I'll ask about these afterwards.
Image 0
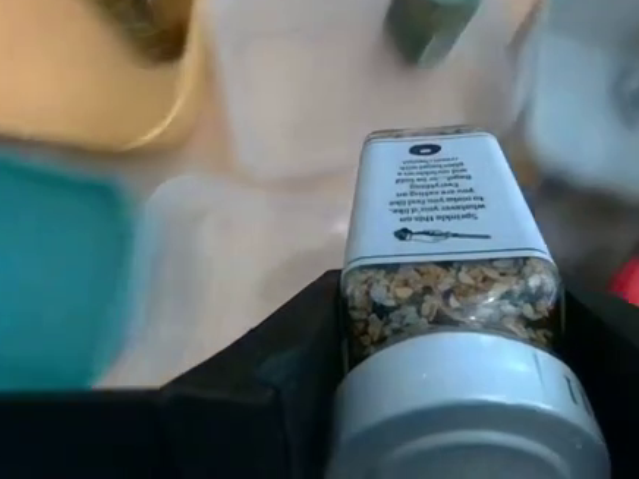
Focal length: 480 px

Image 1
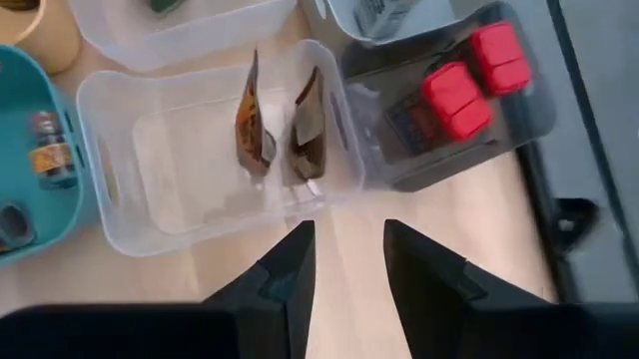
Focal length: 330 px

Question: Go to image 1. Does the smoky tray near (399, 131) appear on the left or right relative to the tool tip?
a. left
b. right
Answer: b

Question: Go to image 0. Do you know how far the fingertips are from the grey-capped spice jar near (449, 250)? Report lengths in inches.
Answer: 0.7 inches

